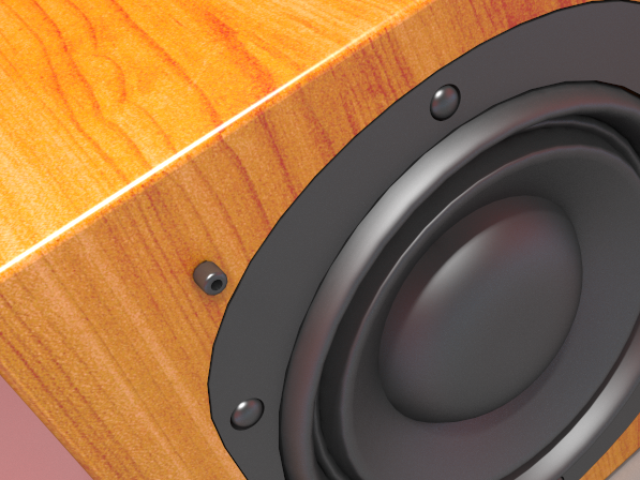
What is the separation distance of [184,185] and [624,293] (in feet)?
0.90

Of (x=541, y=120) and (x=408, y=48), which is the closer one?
(x=408, y=48)

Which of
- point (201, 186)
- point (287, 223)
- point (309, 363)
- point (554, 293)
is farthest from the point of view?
point (554, 293)

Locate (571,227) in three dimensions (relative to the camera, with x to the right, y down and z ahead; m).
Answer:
(0.12, -0.01, 0.45)

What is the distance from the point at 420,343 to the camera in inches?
16.5

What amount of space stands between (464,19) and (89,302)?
0.16m

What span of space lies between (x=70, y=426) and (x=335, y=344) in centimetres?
11

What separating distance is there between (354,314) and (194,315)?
0.07 metres

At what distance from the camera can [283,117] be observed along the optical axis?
32 cm

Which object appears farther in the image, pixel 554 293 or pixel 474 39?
pixel 554 293

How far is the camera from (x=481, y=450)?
49 cm

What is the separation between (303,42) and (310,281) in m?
0.09

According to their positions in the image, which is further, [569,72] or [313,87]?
[569,72]

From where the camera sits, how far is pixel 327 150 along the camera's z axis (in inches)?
13.1

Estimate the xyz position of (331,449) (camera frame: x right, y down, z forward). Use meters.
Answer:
(0.01, 0.09, 0.42)

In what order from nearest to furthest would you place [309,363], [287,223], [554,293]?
[287,223] < [309,363] < [554,293]

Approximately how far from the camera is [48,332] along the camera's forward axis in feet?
1.01

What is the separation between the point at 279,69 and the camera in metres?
0.32

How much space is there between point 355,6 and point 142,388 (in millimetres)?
153

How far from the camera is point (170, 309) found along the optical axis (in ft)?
1.08

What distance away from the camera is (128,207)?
301mm

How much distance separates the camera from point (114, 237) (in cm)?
30

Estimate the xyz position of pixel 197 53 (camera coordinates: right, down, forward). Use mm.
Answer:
(-44, -67, 345)
